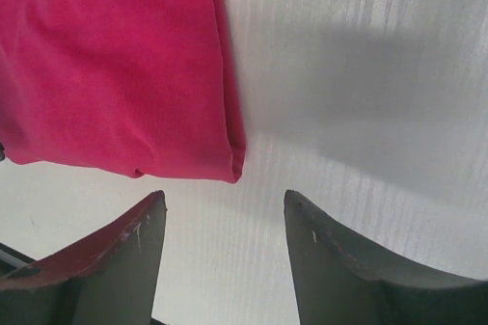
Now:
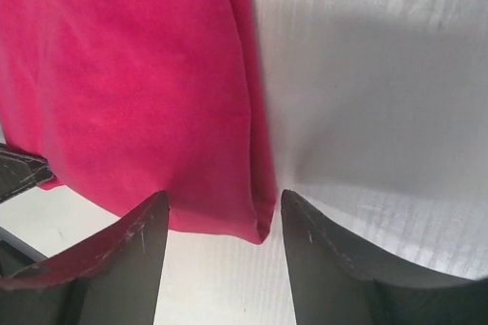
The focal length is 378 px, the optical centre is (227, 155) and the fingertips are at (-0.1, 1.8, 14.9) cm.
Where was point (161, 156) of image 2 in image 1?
[143, 107]
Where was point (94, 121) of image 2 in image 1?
[77, 80]
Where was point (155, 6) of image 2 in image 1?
out of view
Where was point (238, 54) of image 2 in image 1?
[210, 9]
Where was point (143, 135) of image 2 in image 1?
[124, 89]
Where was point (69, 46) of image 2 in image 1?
[59, 10]
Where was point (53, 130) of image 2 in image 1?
[35, 92]
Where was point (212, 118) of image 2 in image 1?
[189, 69]
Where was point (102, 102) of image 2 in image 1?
[85, 60]
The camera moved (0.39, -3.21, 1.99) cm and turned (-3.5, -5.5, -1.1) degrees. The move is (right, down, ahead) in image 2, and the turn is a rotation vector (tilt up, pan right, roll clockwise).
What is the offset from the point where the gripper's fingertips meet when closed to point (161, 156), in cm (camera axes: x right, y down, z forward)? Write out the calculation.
In image 1: (143, 107)
Lens distortion: small
Corrected for the turn = (143, 107) rotated by (3.5, 5.5, 1.1) degrees = (181, 83)
Disparity in y = 83 − 156 = -73 px
Pixels from centre = 83 − 155 = -72 px
Depth = (focal length × move down − pixels from centre × move ahead) ÷ disparity = (378 × (-3.21) − (-72) × 1.99) ÷ (-73) = (-1213.38 − (-143.28)) ÷ (-73) = -1070.1 ÷ (-73) = 14.7 cm
Right of the camera = (x − centre x) × depth ÷ focal length = (161 − 227) × 14.7 ÷ 378 = -2.6 cm
Down from the camera = (y − centre y) × depth ÷ focal length = (156 − 155) × 14.7 ÷ 378 = 0.0 cm
Offset = (right, down, depth) − fingertips = (-2.6, 0.0, 14.7) − (-0.1, 1.8, 14.9) = (-2.5, -1.8, -0.2) cm
Would closing now pinch that exact spot? maybe
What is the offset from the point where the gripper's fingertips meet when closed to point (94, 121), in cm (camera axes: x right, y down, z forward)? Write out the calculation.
In image 1: (77, 80)
Lens distortion: small
Corrected for the turn = (77, 80) rotated by (3.5, 5.5, 1.1) degrees = (117, 56)
Disparity in y = 56 − 121 = -65 px
Pixels from centre = 56 − 155 = -99 px
Depth = (focal length × move down − pixels from centre × move ahead) ÷ disparity = (378 × (-3.21) − (-99) × 1.99) ÷ (-65) = (-1213.38 − (-197.01)) ÷ (-65) = -1016.37 ÷ (-65) = 15.6 cm
Right of the camera = (x − centre x) × depth ÷ focal length = (94 − 227) × 15.6 ÷ 378 = -5.5 cm
Down from the camera = (y − centre y) × depth ÷ focal length = (121 − 155) × 15.6 ÷ 378 = -1.4 cm
Offset = (right, down, depth) − fingertips = (-5.5, -1.4, 15.6) − (-0.1, 1.8, 14.9) = (-5.4, -3.2, 0.7) cm
Would closing now pinch that exact spot? no
